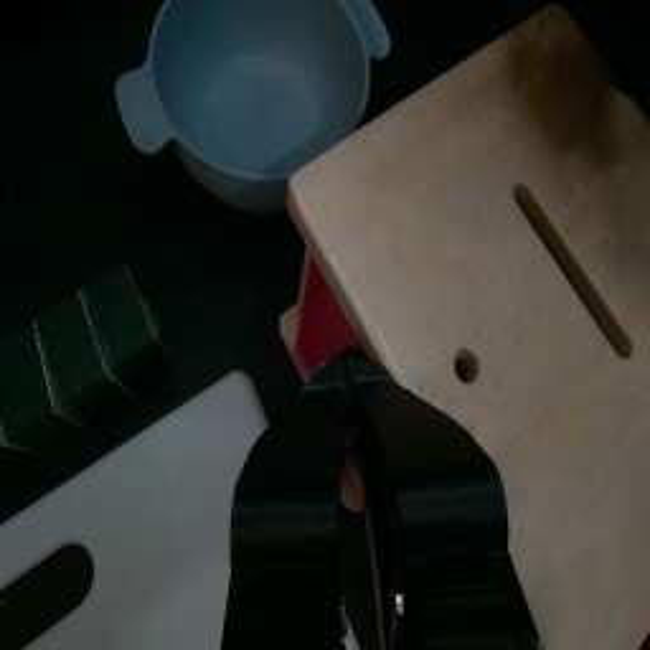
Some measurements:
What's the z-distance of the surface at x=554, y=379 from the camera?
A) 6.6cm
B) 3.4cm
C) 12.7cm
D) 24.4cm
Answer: C) 12.7cm
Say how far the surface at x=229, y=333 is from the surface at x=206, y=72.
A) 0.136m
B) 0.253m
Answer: A) 0.136m
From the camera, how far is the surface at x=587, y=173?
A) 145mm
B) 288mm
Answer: A) 145mm
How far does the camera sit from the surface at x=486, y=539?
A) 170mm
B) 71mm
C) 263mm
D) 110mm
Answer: B) 71mm
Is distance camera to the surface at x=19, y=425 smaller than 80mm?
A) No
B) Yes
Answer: A) No
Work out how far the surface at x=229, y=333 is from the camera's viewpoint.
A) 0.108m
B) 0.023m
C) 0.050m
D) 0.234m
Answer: D) 0.234m
